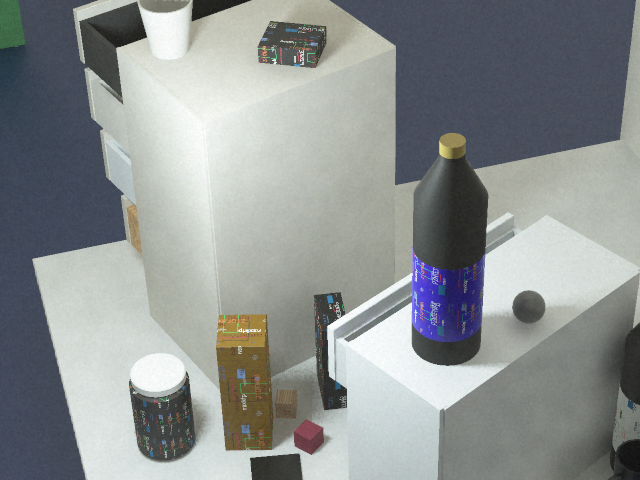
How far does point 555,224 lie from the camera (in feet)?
6.947

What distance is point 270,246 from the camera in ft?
7.279

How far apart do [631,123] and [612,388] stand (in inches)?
31.82

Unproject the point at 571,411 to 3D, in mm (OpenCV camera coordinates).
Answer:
(344, 235, 2081)

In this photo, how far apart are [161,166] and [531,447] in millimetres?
663

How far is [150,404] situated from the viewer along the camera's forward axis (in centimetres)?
216.0

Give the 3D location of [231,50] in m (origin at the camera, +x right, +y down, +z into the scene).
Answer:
(-0.126, -0.270, 2.167)

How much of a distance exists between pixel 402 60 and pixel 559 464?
2463 mm

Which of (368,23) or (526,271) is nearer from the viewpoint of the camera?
(526,271)

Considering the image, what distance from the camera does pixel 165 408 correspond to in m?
2.166

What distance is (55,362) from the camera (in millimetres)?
3460

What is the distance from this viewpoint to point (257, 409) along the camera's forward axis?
2196mm

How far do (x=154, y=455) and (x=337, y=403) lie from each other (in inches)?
11.35

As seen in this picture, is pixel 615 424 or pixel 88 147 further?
pixel 88 147

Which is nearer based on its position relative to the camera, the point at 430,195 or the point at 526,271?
the point at 430,195

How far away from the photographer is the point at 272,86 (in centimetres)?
208.9

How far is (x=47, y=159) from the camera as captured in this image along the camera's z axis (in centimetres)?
409.5
